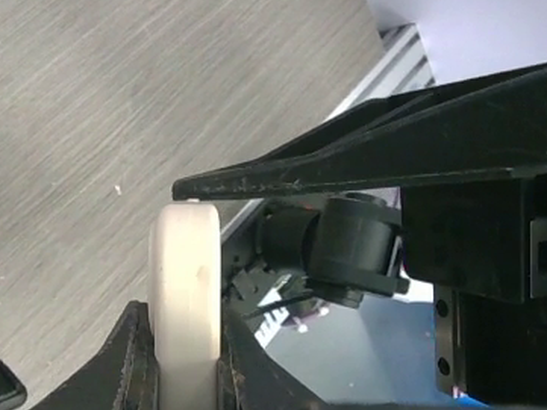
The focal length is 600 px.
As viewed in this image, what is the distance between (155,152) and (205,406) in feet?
1.287

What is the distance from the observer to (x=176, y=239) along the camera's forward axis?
0.347 feet

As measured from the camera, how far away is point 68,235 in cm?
42.8

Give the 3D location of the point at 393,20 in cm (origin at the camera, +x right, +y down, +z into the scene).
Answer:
(13.7, -21.4, 72.8)

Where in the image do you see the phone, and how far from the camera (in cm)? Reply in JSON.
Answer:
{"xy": [191, 316], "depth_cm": 10.4}

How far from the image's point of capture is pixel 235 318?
13.5 cm

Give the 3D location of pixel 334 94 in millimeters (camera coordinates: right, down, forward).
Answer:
(60, -112, 630)

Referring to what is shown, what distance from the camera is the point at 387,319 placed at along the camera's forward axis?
0.725m

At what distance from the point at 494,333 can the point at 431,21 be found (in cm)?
57.9

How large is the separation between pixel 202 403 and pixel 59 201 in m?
0.352

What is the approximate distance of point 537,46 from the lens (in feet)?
2.139

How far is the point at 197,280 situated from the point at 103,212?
36.3cm

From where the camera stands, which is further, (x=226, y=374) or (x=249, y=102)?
(x=249, y=102)

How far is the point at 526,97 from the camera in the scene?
0.433 feet

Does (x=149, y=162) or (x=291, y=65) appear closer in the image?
(x=149, y=162)

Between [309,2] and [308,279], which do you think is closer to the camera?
[308,279]

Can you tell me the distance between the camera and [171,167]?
49.0cm

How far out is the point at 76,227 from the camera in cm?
43.2
